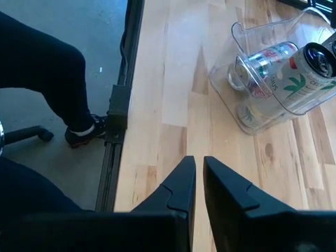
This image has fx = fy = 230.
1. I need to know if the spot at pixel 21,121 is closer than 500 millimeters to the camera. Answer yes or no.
no
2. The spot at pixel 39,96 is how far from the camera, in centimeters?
About 119.4 centimeters from the camera.
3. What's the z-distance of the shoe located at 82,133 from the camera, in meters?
Looks like 1.088 meters.
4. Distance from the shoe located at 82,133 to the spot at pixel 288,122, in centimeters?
Just about 91.5 centimeters.
